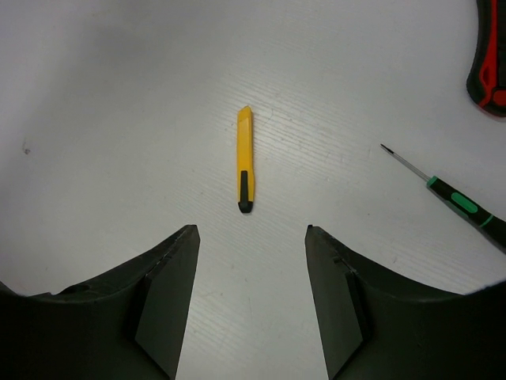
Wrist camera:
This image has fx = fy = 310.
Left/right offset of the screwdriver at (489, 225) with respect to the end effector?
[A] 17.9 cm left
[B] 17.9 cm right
B
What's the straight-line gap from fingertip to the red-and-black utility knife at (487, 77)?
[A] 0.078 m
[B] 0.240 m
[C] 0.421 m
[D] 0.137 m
B
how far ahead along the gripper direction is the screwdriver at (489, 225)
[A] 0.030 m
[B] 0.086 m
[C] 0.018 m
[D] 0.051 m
D
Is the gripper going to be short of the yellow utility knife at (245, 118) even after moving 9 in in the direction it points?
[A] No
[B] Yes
A
